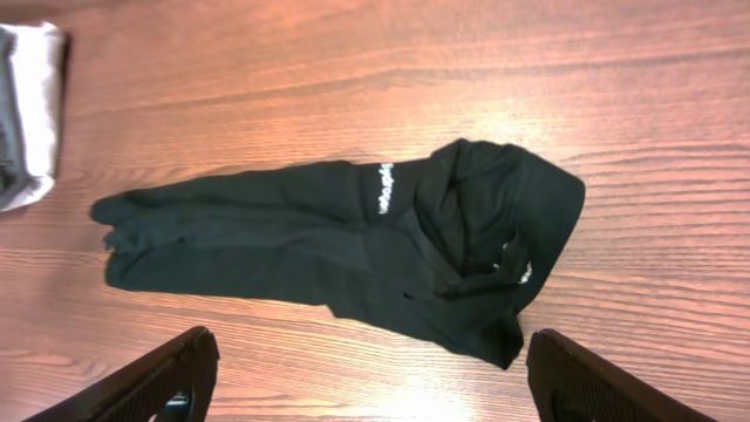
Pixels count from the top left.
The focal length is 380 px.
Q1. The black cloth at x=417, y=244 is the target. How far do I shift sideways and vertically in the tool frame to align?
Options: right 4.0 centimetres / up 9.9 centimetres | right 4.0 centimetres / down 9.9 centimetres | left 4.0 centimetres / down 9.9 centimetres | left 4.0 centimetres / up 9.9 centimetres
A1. right 4.0 centimetres / down 9.9 centimetres

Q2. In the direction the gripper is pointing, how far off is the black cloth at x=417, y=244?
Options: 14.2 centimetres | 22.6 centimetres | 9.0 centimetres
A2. 22.6 centimetres

